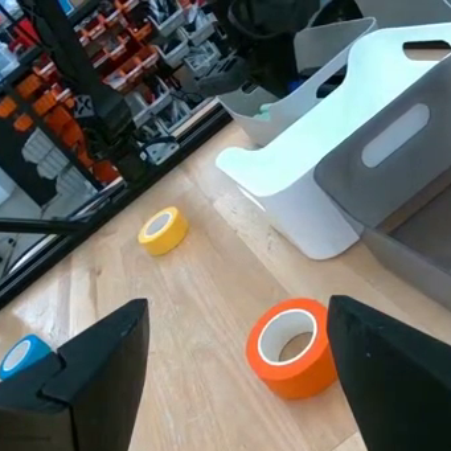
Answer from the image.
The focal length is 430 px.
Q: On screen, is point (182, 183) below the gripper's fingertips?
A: No.
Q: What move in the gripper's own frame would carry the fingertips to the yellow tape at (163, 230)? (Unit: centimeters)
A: Left by 5 centimeters, down by 11 centimeters, forward by 39 centimeters.
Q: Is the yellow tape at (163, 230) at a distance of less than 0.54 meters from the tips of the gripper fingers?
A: Yes.
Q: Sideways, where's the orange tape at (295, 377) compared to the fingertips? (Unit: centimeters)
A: Right by 5 centimeters.
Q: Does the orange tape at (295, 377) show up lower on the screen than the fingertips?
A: Yes.
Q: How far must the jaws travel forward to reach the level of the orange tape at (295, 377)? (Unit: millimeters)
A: About 113 millimeters.
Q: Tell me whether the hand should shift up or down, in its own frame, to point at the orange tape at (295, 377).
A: Down.
